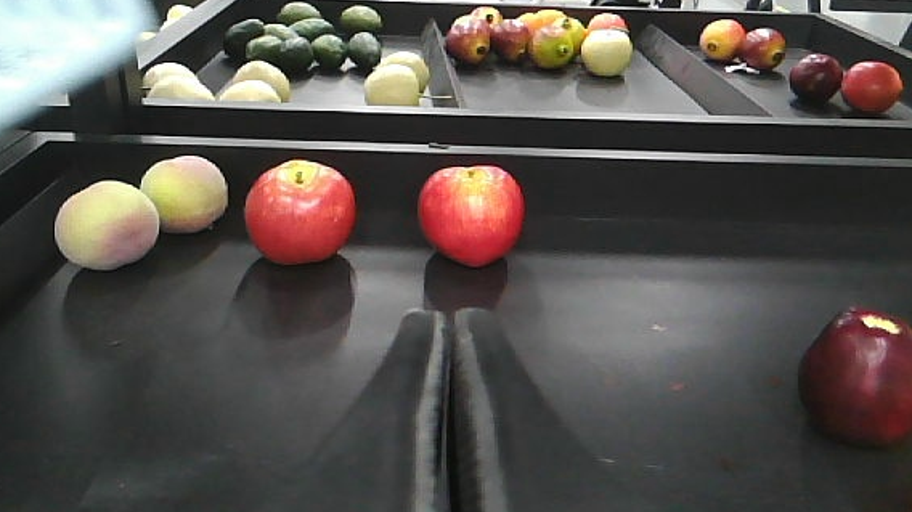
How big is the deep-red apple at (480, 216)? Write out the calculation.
Actual size ≈ 9.7 cm
Endpoints: (418, 216), (524, 216)
Size in pixels = 524 − 418 = 106 px
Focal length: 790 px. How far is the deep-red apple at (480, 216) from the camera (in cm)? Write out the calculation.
Depth = focal length × actual size / size in pixels = 790 × 9.7 / 106 = 72.3 cm
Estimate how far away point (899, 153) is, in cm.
92.3
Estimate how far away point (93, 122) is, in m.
0.834
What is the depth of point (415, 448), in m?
0.079
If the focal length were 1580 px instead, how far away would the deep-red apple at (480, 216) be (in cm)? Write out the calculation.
Depth = focal length × actual size / size in pixels = 1580 × 9.7 / 106 = 144.6 cm
